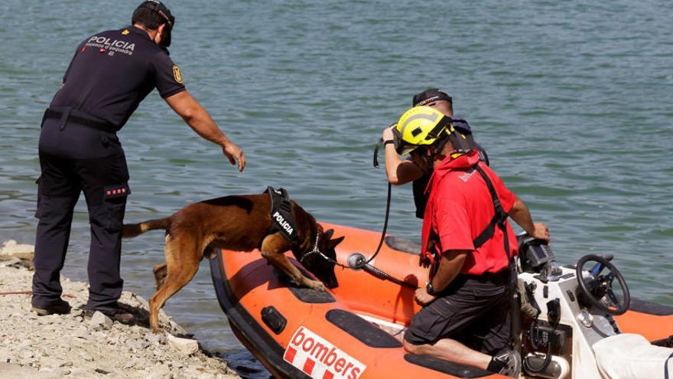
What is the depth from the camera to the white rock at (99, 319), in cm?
1108.7
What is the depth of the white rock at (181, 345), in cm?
1152.1
